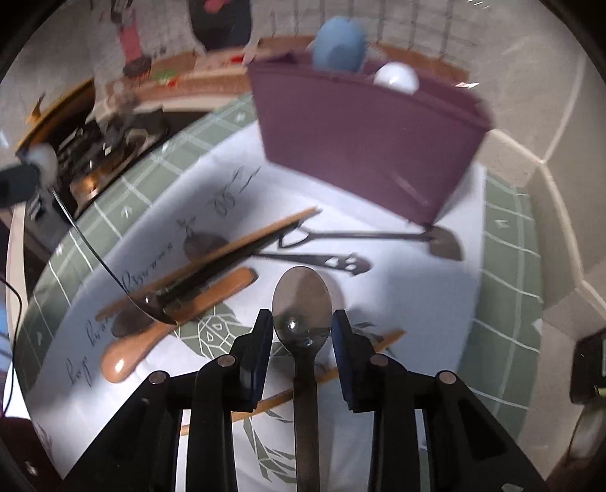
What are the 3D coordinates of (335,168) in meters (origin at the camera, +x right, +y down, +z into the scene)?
(0.027, -0.073, 0.181)

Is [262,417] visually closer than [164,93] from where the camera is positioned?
Yes

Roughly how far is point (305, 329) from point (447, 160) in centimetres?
13.4

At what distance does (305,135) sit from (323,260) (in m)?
0.101

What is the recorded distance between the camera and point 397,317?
0.139 m

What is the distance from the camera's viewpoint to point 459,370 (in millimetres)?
115

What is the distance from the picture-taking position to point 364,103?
11.9 cm

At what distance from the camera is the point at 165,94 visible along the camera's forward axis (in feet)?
1.326

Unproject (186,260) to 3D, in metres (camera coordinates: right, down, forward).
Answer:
(-0.091, 0.003, 0.167)

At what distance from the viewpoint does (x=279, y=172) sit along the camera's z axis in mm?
214

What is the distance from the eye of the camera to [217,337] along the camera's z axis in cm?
13.6

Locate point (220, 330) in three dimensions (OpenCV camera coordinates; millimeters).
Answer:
(-53, 47, 139)

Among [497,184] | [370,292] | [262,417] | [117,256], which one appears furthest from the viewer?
[497,184]

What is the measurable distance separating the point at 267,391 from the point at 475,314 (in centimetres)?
15.2

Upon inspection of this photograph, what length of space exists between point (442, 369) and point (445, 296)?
0.053 m

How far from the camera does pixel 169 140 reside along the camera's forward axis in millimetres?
246

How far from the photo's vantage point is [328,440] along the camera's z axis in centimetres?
10.1

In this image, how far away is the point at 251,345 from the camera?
86 millimetres

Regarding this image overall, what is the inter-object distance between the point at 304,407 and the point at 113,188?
0.298 metres

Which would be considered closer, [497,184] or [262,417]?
[262,417]

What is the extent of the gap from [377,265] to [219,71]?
0.450m

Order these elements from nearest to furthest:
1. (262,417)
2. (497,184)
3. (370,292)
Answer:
(262,417), (370,292), (497,184)

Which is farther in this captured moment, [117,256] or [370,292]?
[117,256]
